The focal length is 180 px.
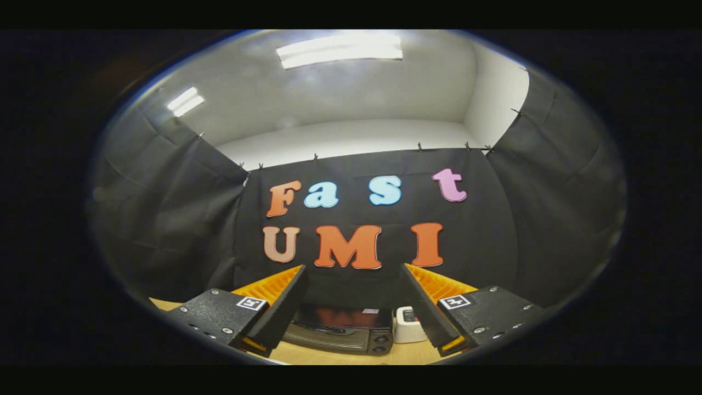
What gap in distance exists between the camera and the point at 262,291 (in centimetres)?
8.9

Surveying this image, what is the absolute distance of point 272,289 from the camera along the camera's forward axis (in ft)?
0.31

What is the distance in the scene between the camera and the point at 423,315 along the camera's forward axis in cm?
7.7

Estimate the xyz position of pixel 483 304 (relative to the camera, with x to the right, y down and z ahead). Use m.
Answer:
(0.065, 0.061, 0.055)

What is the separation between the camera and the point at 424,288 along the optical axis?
0.10m

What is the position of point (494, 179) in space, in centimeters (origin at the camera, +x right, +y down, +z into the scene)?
(92.3, -16.6, 89.9)

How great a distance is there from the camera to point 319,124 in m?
2.35

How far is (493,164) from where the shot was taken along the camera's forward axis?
997 mm

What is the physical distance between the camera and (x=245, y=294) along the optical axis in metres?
0.08

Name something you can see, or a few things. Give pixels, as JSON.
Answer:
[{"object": "toaster oven", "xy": [343, 329]}, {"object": "wooden table", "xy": [351, 355]}]

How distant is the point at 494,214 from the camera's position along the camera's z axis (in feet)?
2.71
